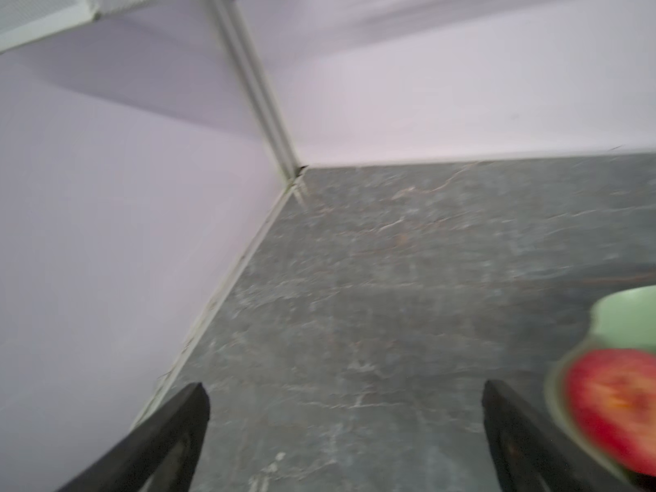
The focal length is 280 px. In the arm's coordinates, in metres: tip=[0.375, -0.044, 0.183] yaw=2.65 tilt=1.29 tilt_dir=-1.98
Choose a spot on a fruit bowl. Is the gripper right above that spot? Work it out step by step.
Fruit bowl: at (635, 326)
Where the gripper would land: (390, 485)
Gap right in the image ~ 0.181 m
Gap up in the image ~ 0.064 m
Image right, in the arm's axes = (cos(yaw), sin(yaw)) = (cos(2.65), sin(2.65)) = (-0.882, 0.472)
Image up, in the arm's axes = (-sin(yaw), cos(yaw)) = (-0.472, -0.882)
Move = gap right * image right + gap up * image up = 0.181 * (-0.882, 0.472) + 0.064 * (-0.472, -0.882) = (-0.190, 0.029) m
Goal = tip + move = (0.375, -0.044) + (-0.190, 0.029) = (0.185, -0.015) m
Distance to move = sqrt((-0.190)**2 + 0.029**2) = 0.192 m
Lined up (within 0.02 m)? 0.192 >= 0.02, so no
